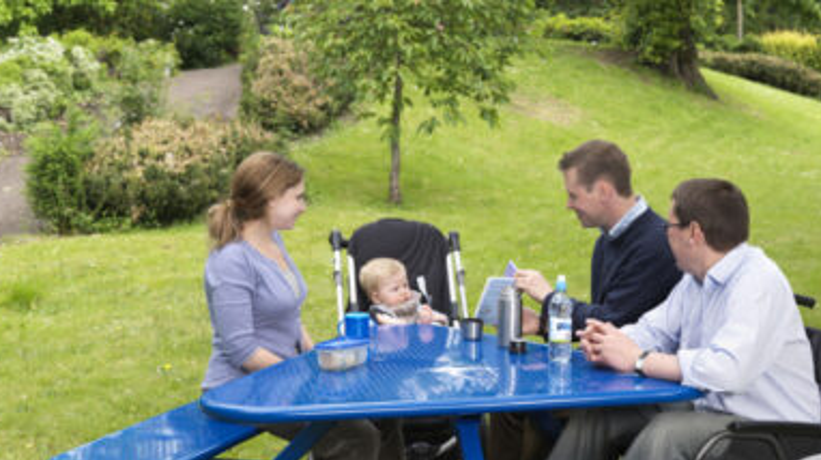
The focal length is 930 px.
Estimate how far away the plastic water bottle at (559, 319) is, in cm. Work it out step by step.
Opposite edges: (560, 275), (560, 364)
Actual size ≈ 35.8 cm
Size in the image = 364 − 275 = 89 px
Depth = focal length × actual size ÷ size in the image = 930 × 35.8 ÷ 89 = 374.1 cm
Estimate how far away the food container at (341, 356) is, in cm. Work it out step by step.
Opposite edges: (316, 358), (368, 348)
Actual size ≈ 20.5 cm
Size in the image = √((368 − 316)² + (358 − 348)²) = 53 px
Depth = focal length × actual size ÷ size in the image = 930 × 20.5 ÷ 53 = 359.7 cm
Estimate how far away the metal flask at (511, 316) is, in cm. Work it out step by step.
Opposite edges: (509, 285), (509, 347)
Actual size ≈ 26.3 cm
Size in the image = 347 − 285 = 62 px
Depth = focal length × actual size ÷ size in the image = 930 × 26.3 ÷ 62 = 394.5 cm
